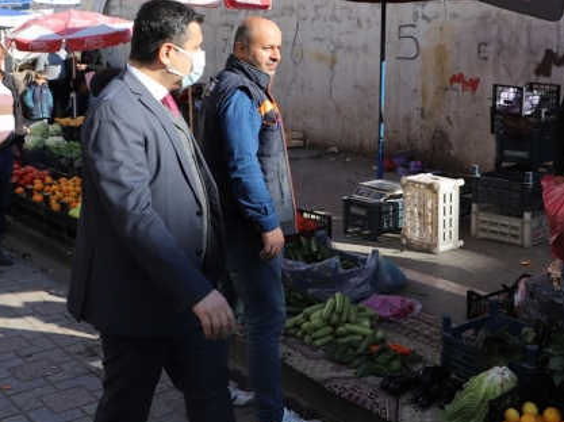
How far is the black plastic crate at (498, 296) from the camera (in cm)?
463.7
